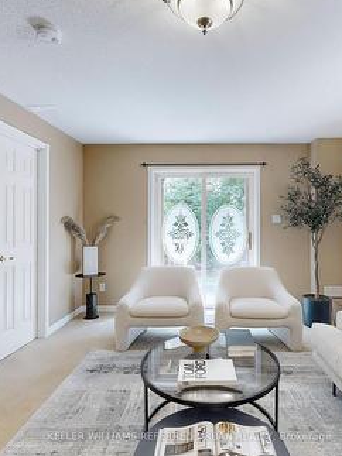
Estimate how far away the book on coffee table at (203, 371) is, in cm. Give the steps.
Edges: (177, 373), (236, 372)
Actual size ≈ 31.0 cm
Apparent size = sqrt((236 - 177)^2 + (373 - 372)^2) = 59 px
Focal length ≈ 350 px
Distance from the camera = focal length * actual size / apparent size = 350 * 31.0 / 59 = 183.9 cm
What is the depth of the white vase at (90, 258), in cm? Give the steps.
Edges: (90, 245), (90, 275)
Actual size ≈ 39.1 cm
Apparent size = 275 - 245 = 30 px
Distance from the camera = focal length * actual size / apparent size = 350 * 39.1 / 30 = 456.2 cm
